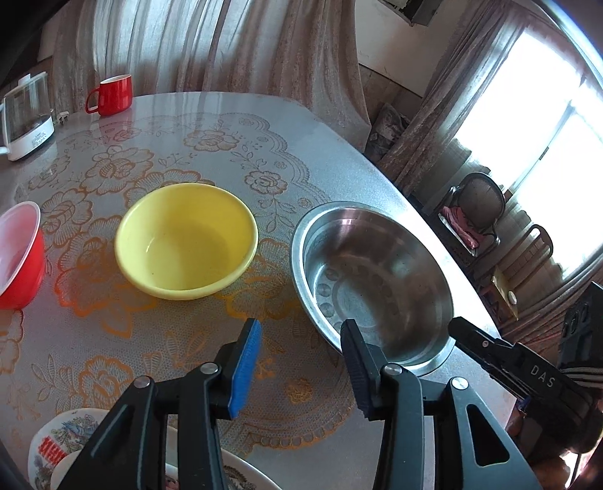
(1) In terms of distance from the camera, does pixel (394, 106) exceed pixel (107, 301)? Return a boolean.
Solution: True
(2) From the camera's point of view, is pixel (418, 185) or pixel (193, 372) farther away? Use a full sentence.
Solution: When pixel (193, 372) and pixel (418, 185) are compared by camera distance, the farther is pixel (418, 185).
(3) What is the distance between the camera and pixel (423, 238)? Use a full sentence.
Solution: Pixel (423, 238) is at a depth of 34.5 centimeters.
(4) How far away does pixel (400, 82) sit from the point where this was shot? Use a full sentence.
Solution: The camera sees pixel (400, 82) at a depth of 174.8 centimeters.
